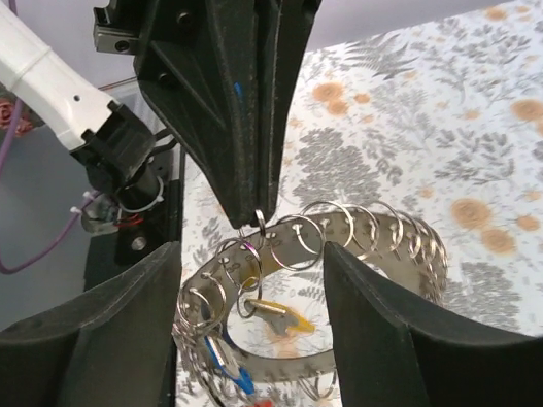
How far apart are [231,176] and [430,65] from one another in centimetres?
55.9

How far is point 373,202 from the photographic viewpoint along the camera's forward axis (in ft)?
1.59

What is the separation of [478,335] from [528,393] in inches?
1.00

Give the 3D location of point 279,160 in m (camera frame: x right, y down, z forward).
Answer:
(0.003, -0.016, 0.151)

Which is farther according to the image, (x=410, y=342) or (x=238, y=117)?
(x=238, y=117)

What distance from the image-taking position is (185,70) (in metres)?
0.15

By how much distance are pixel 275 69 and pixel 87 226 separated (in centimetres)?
49.4

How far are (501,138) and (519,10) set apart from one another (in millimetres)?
284

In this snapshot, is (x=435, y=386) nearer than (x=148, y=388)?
Yes

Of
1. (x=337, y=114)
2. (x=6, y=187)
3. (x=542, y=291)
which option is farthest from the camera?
(x=6, y=187)

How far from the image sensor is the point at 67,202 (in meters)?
0.59

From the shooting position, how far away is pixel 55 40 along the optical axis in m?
0.68

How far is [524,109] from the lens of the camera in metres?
0.52

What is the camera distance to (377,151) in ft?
1.74

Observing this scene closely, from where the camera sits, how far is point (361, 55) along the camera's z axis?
658 mm

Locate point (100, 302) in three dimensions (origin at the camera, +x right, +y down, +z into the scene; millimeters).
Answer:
(-37, 22, 86)

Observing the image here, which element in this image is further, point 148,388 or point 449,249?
point 449,249

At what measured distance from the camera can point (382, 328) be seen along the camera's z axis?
0.263 feet

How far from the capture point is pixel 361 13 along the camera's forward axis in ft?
2.35

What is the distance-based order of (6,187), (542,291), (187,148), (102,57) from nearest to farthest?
(187,148), (542,291), (6,187), (102,57)

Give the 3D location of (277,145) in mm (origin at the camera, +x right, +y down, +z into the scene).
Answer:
(2, -21, 149)

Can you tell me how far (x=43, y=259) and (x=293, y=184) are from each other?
1.161 ft
